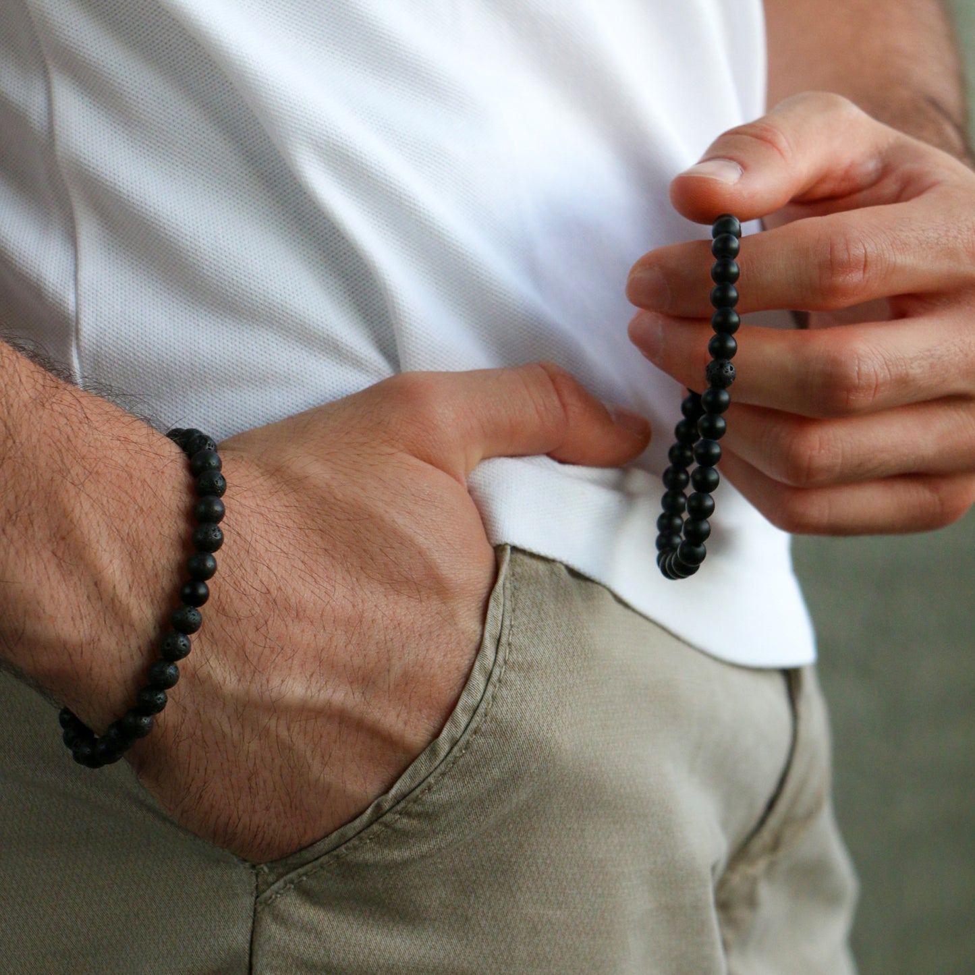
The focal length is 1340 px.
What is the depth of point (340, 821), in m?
0.307
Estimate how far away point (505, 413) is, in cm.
32.5
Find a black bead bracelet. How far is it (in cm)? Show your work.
Pixel: (701, 424)
Opposite edges: (675, 576), (736, 219)
Size in the image = √((736 − 675)² + (576 − 219)²) = 362 px
True size ≈ 8.7 cm
Distance from the camera = focal length × true size ÷ size in the image = 1340 × 8.7 ÷ 362 = 32.2 cm
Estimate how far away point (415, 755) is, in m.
0.309
